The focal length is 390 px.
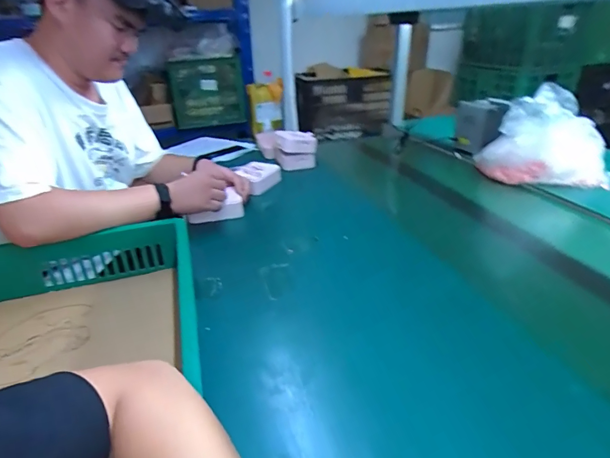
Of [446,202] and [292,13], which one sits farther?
[292,13]

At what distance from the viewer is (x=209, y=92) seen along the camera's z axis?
2390 millimetres

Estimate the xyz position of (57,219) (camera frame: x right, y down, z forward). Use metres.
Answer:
(-0.443, -0.016, 0.669)

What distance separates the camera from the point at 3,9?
1936 millimetres

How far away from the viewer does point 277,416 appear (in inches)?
17.60

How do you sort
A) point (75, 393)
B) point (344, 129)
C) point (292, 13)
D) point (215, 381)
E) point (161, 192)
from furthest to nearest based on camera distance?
point (344, 129) > point (292, 13) > point (161, 192) > point (215, 381) > point (75, 393)

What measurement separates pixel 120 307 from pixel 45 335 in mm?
119

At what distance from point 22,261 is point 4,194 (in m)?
0.136

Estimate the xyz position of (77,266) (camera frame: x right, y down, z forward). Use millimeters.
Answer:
(-517, 85, 851)

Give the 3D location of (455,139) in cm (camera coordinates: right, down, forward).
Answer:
(47.8, -28.7, 127.6)

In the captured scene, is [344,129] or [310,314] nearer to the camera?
[310,314]

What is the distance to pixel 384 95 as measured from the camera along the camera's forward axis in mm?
2513

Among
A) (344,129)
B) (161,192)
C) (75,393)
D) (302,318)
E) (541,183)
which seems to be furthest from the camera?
(344,129)

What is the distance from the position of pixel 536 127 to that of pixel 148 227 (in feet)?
3.027

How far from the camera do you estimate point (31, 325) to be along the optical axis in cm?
63.8

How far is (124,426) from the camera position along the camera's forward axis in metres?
0.268

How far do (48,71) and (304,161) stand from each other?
662 millimetres

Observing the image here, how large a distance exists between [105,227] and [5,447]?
1.881ft

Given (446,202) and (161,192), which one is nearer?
(161,192)

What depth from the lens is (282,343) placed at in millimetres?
547

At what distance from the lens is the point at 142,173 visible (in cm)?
110.5

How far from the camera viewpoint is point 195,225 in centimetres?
85.9

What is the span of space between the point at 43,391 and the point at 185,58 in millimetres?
2396
